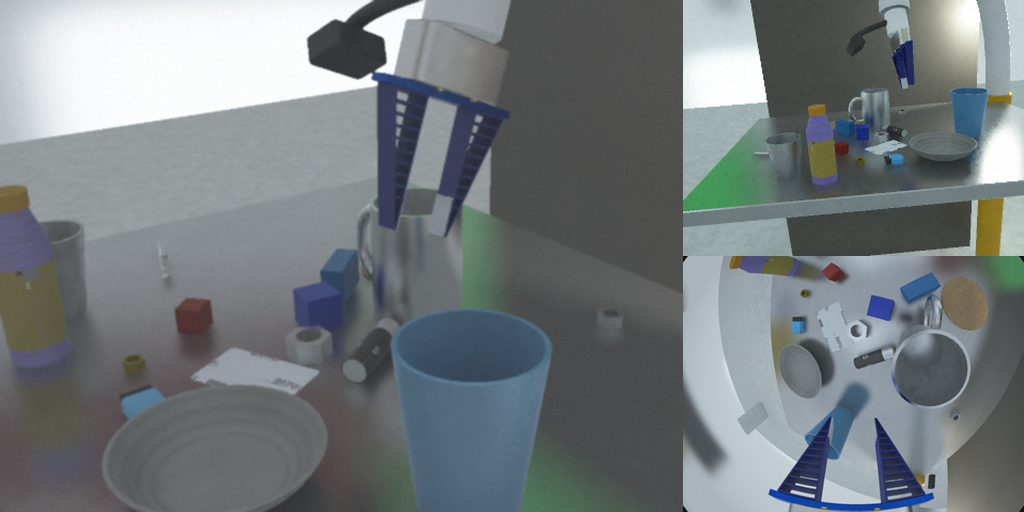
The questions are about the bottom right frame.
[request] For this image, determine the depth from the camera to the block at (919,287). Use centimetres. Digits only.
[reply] 11.6
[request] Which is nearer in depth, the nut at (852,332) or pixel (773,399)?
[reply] nut at (852,332)
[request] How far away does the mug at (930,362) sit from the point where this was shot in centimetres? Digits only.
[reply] 18.3
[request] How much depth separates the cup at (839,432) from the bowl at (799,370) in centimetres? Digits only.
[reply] 5.9
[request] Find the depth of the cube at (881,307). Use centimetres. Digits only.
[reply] 15.2
